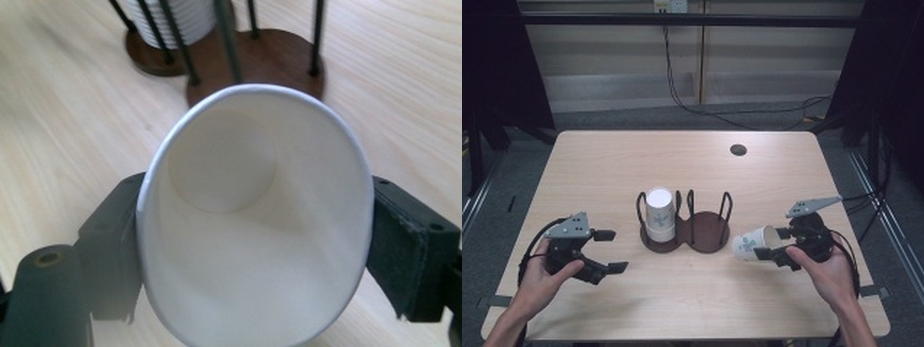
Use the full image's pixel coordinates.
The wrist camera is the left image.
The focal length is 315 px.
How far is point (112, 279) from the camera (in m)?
0.067
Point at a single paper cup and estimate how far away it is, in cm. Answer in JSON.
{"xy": [254, 217], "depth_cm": 15.0}
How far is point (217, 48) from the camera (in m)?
0.260
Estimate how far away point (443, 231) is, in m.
0.065
